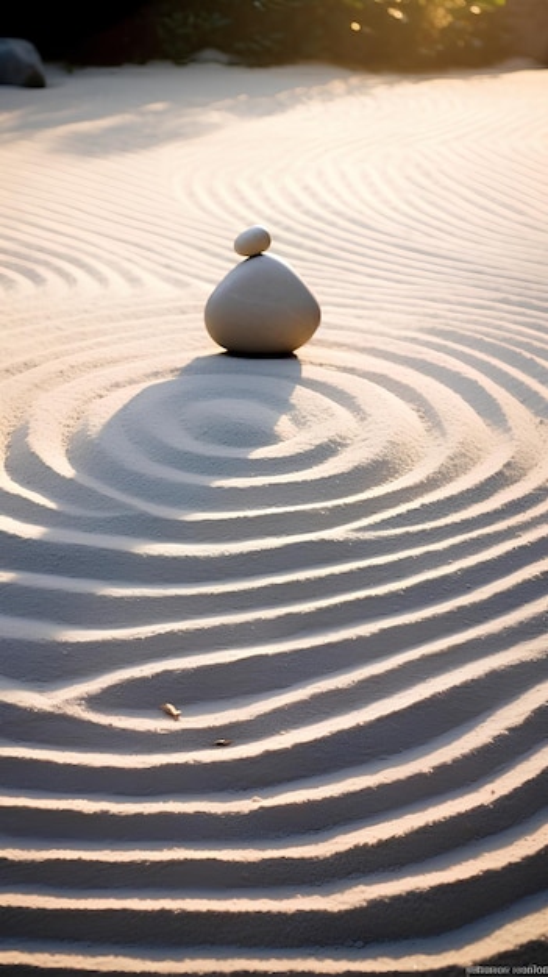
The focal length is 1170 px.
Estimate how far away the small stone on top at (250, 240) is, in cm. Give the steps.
Edges: (233, 242), (271, 242)
Actual size ~ 15.0 cm
Size in the image = 271 - 233 = 38 px
Distance = focal length * actual size / size in the image = 1170 * 15.0 / 38 = 461.8 cm
